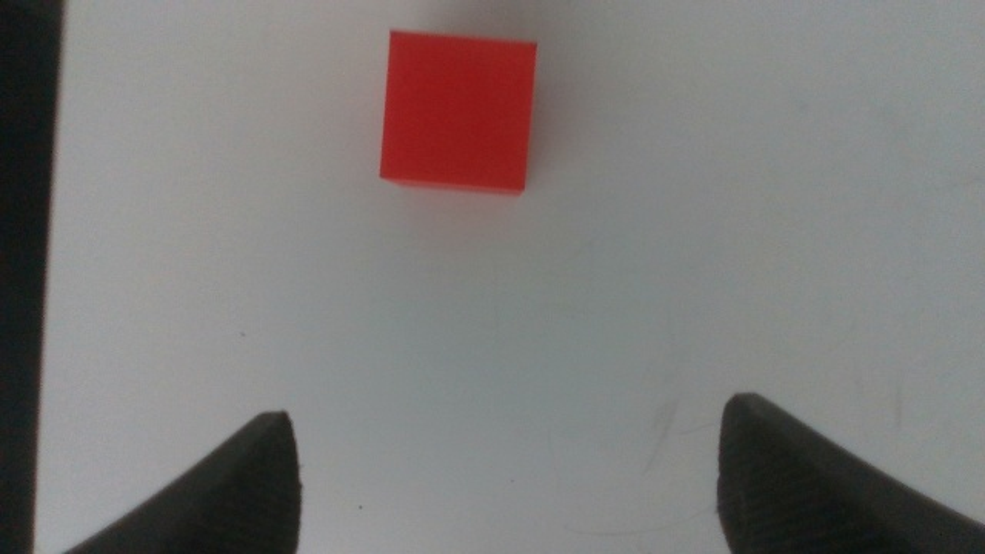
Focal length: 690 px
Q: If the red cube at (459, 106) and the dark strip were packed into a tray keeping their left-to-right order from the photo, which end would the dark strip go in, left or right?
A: left
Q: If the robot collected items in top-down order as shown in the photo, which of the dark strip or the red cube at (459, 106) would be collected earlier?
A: the red cube
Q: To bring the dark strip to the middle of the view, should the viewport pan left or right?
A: left
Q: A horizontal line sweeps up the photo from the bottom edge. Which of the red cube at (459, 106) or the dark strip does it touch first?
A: the dark strip
